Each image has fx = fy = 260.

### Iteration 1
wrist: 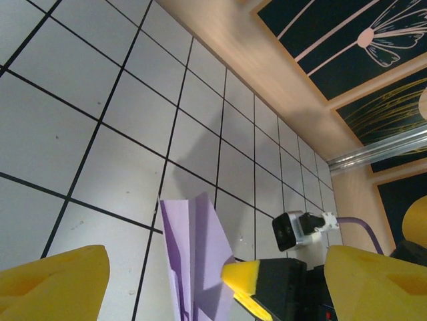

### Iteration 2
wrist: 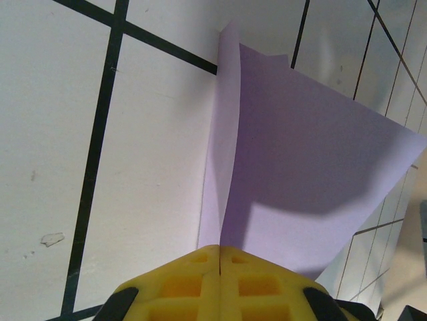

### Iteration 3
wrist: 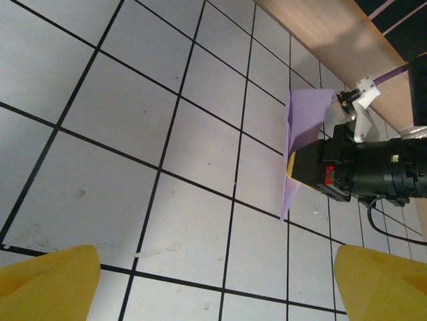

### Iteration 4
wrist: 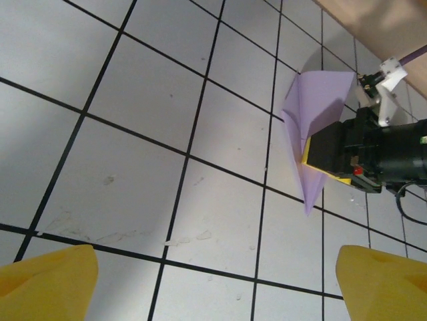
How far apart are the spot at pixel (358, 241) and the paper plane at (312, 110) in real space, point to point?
around 193 mm

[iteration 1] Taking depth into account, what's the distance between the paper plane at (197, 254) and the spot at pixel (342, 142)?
around 717 mm

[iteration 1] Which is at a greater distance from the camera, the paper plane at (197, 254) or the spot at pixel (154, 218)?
the spot at pixel (154, 218)

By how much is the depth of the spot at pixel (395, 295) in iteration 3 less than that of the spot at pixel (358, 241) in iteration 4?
296 mm

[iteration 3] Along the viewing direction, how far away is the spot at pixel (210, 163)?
around 315 mm

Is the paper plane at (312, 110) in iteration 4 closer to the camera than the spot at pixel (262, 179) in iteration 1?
yes

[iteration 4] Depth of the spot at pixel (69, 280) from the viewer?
around 78 mm

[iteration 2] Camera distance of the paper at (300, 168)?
around 173 mm

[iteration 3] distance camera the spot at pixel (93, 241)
around 215 mm

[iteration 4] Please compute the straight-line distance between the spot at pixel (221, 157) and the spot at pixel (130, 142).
around 95 mm

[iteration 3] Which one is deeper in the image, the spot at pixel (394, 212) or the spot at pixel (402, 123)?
the spot at pixel (402, 123)

